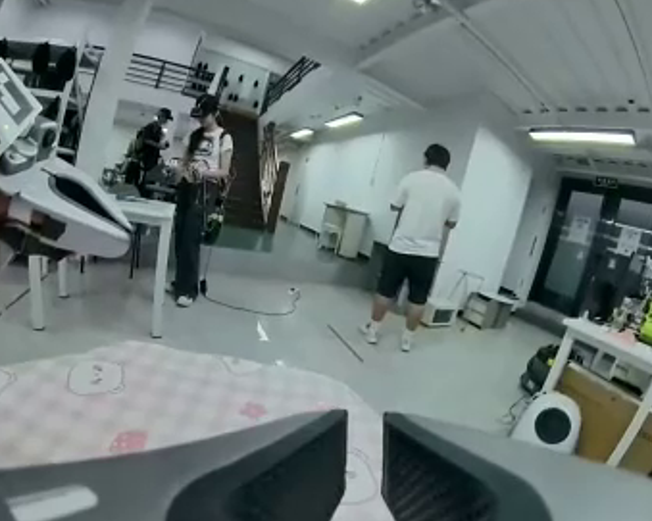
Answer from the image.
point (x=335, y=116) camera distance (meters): 5.4
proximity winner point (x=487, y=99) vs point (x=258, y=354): point (x=258, y=354)
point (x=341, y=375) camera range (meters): 1.8
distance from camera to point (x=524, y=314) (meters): 4.1
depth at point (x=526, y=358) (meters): 2.5
